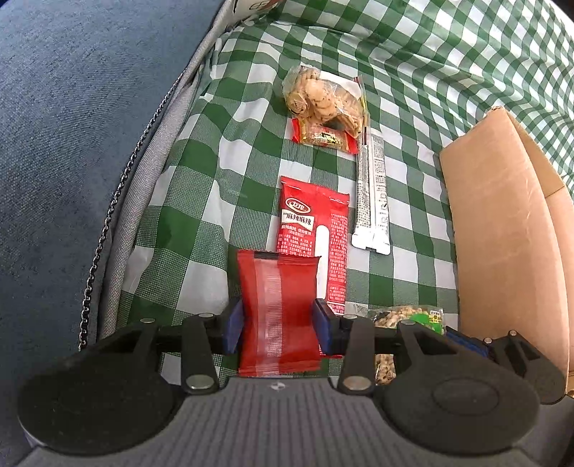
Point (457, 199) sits 28.1 cm from the camera.
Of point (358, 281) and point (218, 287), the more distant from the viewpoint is point (358, 281).
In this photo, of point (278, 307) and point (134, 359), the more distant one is point (278, 307).
